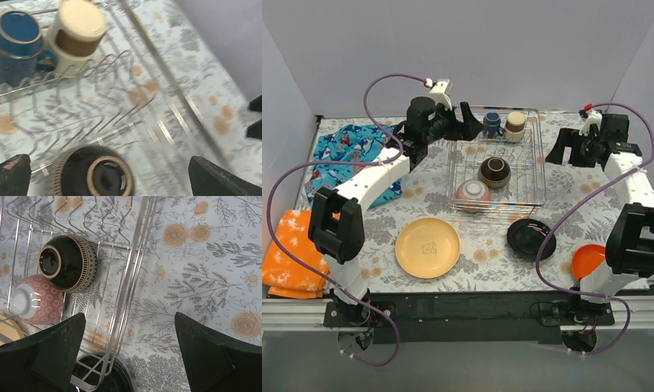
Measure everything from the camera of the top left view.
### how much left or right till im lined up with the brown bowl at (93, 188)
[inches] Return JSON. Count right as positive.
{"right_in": -0.7}

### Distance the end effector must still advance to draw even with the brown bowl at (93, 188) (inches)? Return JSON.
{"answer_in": 2.8}

